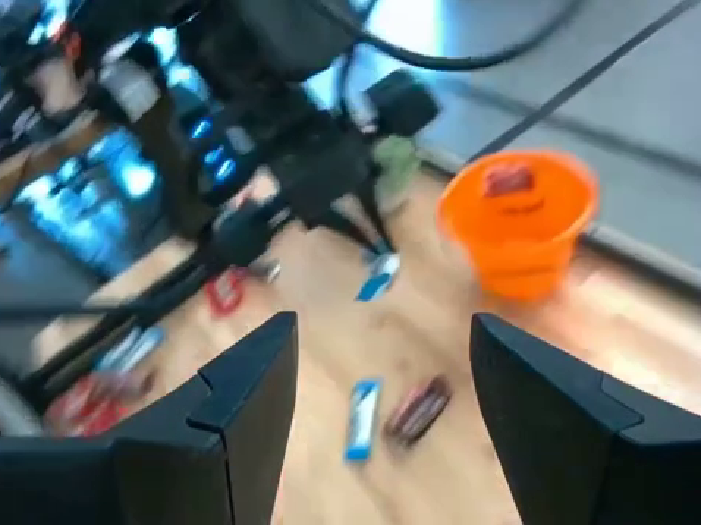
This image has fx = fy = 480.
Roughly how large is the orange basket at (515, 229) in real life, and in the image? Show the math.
Physical size: about 17.7 cm
Edges: (480, 282), (545, 149)
Size in the image = sqrt((545 - 480)^2 + (282 - 149)^2) = 148 px
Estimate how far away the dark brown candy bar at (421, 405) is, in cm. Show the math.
Physical size: about 8.9 cm
Edges: (395, 440), (444, 378)
Size in the image = sqrt((444 - 395)^2 + (440 - 378)^2) = 79 px
Distance from the camera = focal length * physical size / size in the image = 480 * 8.9 / 79 = 54.1 cm
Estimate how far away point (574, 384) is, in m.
0.072
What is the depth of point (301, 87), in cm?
31.2
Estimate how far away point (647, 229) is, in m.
1.584
